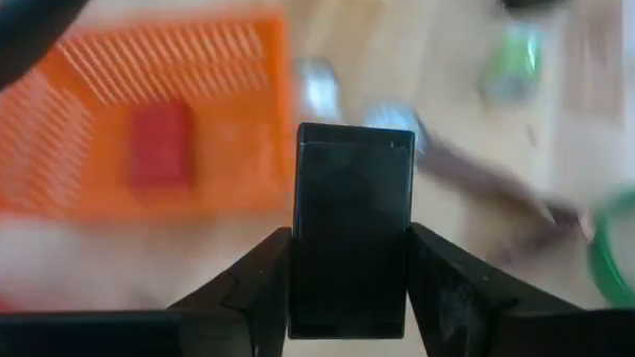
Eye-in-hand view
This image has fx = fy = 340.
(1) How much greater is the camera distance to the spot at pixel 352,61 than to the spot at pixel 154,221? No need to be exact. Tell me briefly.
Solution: Just about 4 cm.
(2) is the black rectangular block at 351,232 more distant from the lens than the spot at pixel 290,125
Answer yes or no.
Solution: no
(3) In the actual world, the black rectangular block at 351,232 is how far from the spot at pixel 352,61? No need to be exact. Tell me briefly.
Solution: Somewhere around 18 cm.
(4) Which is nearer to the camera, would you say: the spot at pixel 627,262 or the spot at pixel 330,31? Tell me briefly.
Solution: Closer: the spot at pixel 627,262
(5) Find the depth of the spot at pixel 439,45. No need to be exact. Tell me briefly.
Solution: Depth: 25 cm.
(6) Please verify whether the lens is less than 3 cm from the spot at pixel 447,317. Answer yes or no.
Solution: no
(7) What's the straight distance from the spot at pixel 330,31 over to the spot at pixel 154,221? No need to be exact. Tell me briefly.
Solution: Roughly 18 cm.
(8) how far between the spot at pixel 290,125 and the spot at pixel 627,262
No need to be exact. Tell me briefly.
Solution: About 20 cm, straight-line.
